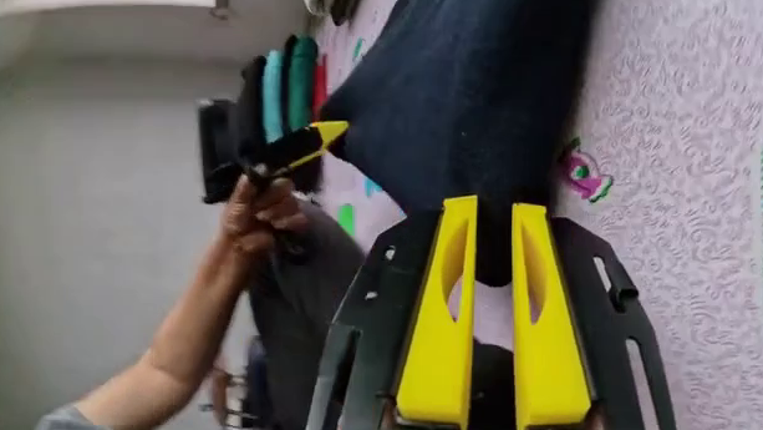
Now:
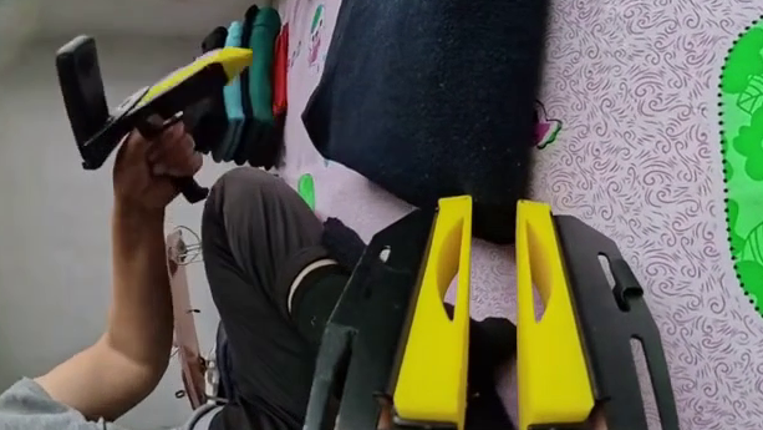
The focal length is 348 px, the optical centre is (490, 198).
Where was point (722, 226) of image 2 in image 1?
[762, 281]
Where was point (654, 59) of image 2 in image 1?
[702, 122]
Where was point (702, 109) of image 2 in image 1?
[747, 172]
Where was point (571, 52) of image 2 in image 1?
[623, 111]
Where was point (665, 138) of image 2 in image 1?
[712, 199]
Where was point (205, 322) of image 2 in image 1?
[237, 338]
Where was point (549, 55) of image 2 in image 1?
[600, 111]
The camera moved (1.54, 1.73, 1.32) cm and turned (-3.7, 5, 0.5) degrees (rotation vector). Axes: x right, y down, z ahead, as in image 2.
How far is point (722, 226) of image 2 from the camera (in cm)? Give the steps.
Same point in image 1: (762, 281)
Lens distortion: too large to triangulate
Depth by eye ≈ 13.2 cm
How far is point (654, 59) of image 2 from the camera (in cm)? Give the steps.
Same point in image 1: (702, 122)
Lens distortion: too large to triangulate
Depth by eye ≈ 15.2 cm
